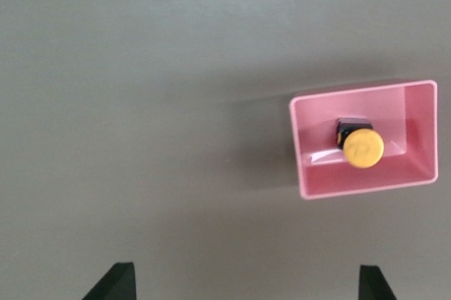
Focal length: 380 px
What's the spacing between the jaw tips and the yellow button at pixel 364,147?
around 235 mm
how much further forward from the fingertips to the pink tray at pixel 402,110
around 289 mm
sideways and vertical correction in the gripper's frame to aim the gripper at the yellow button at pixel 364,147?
99 mm right / 25 mm up
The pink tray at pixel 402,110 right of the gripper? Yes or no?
yes
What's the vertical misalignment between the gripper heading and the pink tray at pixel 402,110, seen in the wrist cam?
57 mm up
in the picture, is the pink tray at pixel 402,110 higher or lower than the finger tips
higher
